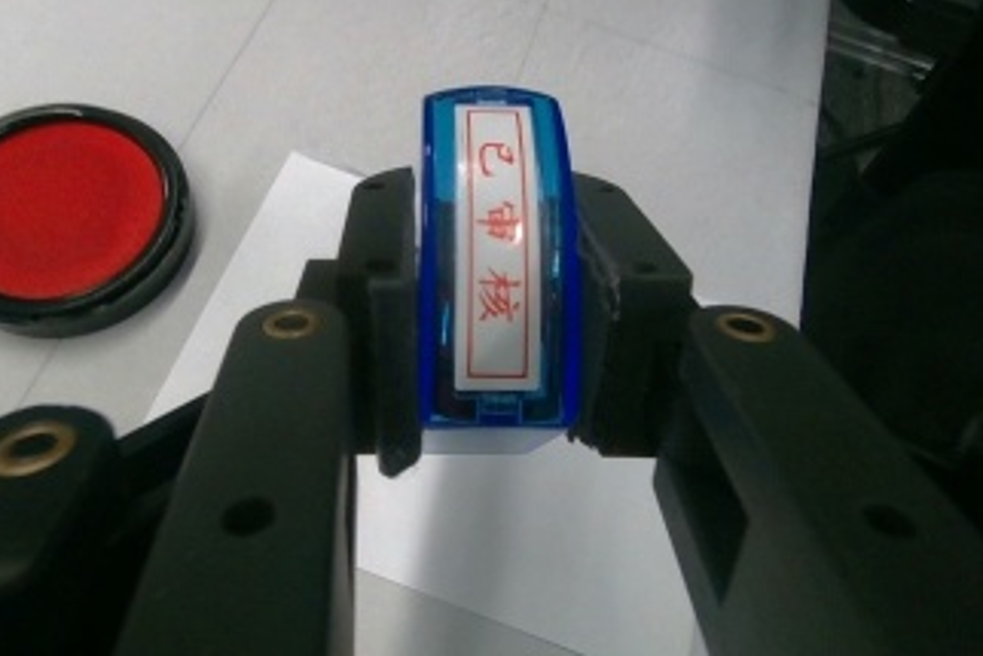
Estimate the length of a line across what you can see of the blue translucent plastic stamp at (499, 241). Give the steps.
Real span ≈ 5.3 cm
Opposite edges: (499, 90), (499, 428)
Span in pixels = 428 − 90 = 338 px
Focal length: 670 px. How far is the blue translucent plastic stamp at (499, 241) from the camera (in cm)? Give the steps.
Depth = focal length × real span / span in pixels = 670 × 5.3 / 338 = 10.5 cm
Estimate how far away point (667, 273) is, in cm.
8.4
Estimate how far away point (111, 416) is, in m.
0.170
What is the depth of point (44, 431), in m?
0.062
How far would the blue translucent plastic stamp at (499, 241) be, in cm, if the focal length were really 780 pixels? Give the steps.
Depth = focal length × real span / span in pixels = 780 × 5.3 / 338 = 12.2 cm
